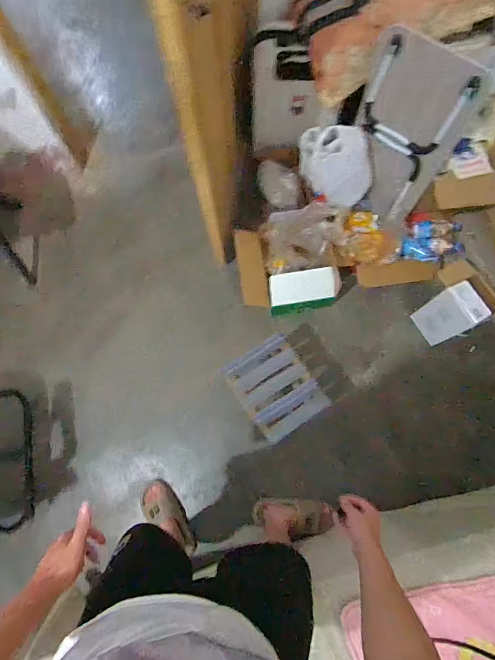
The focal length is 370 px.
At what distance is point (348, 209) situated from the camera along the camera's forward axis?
1443 millimetres

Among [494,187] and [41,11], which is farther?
[41,11]

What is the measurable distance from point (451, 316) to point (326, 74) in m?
0.95

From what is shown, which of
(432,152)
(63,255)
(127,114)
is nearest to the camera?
(432,152)

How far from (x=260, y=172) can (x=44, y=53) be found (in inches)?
56.12

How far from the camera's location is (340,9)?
1.17 m

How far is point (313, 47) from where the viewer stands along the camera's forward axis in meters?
1.23

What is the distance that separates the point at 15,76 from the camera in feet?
4.37

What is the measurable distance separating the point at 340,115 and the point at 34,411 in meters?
1.62

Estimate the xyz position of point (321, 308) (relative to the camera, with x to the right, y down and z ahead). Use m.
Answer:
(0.303, -0.088, 1.541)

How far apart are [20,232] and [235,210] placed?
950 mm

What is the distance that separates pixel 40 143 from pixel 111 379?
1029 mm

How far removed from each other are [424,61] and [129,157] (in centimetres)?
125.9

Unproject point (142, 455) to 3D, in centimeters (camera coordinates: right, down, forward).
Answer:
(-41.3, 49.2, 146.6)

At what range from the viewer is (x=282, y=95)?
1.36 metres

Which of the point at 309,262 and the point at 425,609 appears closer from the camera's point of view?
the point at 425,609

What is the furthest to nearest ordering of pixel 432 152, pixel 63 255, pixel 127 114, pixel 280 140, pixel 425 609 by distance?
pixel 127 114, pixel 63 255, pixel 280 140, pixel 432 152, pixel 425 609

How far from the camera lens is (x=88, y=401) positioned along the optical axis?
1540 mm

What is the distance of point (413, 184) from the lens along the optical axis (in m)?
1.37

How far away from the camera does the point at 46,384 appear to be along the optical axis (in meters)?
1.55

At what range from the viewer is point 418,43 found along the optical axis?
1.10m

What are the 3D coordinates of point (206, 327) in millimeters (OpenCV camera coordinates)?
(-179, -12, 1631)

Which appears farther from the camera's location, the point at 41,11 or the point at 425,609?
the point at 41,11
